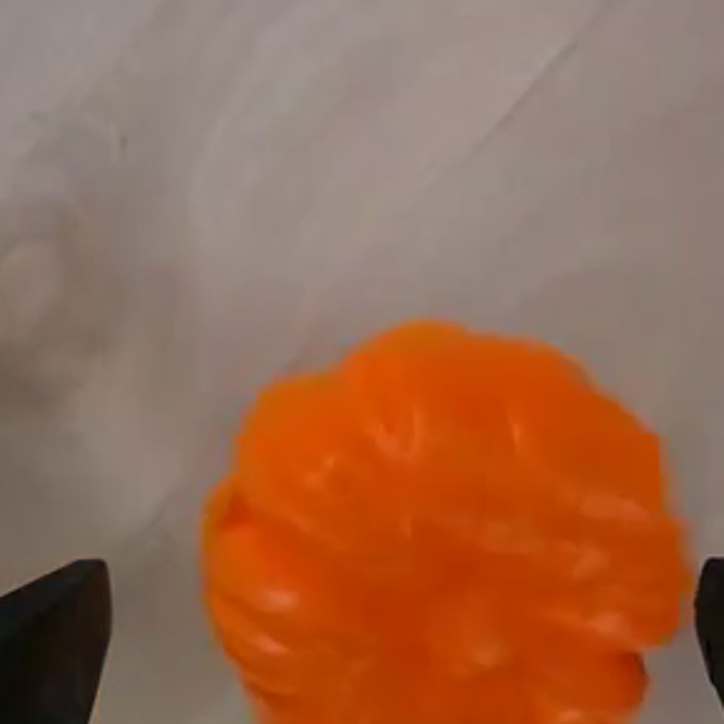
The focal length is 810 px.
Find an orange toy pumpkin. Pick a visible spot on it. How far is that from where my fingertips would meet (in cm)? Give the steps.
Where the fingertips would meet: pixel (382, 594), depth ≈ 11.0 cm
Orange toy pumpkin: pixel (445, 567), depth ≈ 7.9 cm
Ahead = object depth - fingertip depth = 7.9 - 11.0 = -3.1 cm
Right of the fingertips ≈ 0.3 cm
Down from the fingertips ≈ -0.8 cm
Distance = √(ahead² + right² + down²) = √((-3.1)² + 0.3² + (-0.8)²) = 3.2 cm
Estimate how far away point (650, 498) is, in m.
0.084
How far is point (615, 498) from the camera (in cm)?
8.1
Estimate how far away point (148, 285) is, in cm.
11.0
